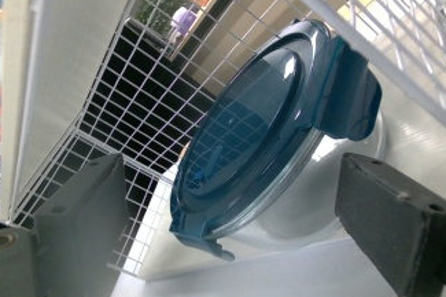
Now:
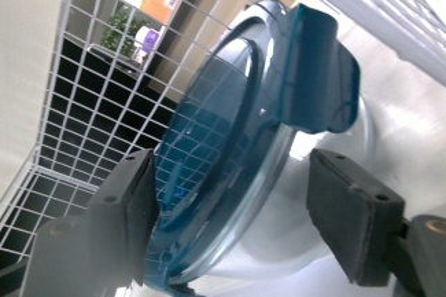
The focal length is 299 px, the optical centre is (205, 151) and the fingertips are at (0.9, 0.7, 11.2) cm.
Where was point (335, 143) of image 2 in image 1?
[353, 148]
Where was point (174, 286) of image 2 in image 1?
[206, 240]
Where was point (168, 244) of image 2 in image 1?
[203, 208]
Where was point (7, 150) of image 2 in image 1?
[58, 112]
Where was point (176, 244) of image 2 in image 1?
[212, 209]
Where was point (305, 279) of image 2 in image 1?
[306, 257]
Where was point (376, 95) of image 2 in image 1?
[395, 113]
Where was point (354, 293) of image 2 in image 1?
[351, 270]
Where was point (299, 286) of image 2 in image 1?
[301, 262]
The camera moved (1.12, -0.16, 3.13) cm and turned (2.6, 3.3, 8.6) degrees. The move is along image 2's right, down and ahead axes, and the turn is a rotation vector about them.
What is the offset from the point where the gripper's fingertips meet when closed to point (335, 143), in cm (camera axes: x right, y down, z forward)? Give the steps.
In image 1: (353, 148)
Lens distortion: small
Corrected for the turn = (353, 148) rotated by (-2.6, -3.3, -8.6) degrees = (331, 141)
Parallax in x = 331 - 335 = -4 px, too small to triangulate
Depth by eye ≈ 13.8 cm
Right of the camera = (x - centre x) × depth / focal length = (335 - 205) × 13.8 / 299 = 6.0 cm
Down from the camera = (y - centre y) × depth / focal length = (143 - 151) × 13.8 / 299 = -0.4 cm
Offset = (right, down, depth) - fingertips = (6.0, -0.4, 13.8) - (0.9, 0.7, 11.2) = (5.1, -1.1, 2.6) cm
Between the fingers? no
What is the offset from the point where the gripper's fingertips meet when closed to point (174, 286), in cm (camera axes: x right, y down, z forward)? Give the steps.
In image 1: (206, 240)
Lens distortion: small
Corrected for the turn = (206, 240) rotated by (-2.6, -3.3, -8.6) degrees = (203, 255)
Parallax in y = 255 - 286 = -31 px
Pixels from centre = 255 - 151 = 104 px
Depth = (focal length × move down - pixels from centre × move ahead) / parallax = (299 × (-0.16) - 104 × 3.13) / (-31) = (-47.84 - 325.52) / (-31) = -373.36 / (-31) = 12.0 cm
Right of the camera = (x - centre x) × depth / focal length = (174 - 205) × 12.0 / 299 = -1.2 cm
Down from the camera = (y - centre y) × depth / focal length = (286 - 151) × 12.0 / 299 = 5.4 cm
Offset = (right, down, depth) - fingertips = (-1.2, 5.4, 12.0) - (0.9, 0.7, 11.2) = (-2.1, 4.7, 0.8) cm
Between the fingers? no
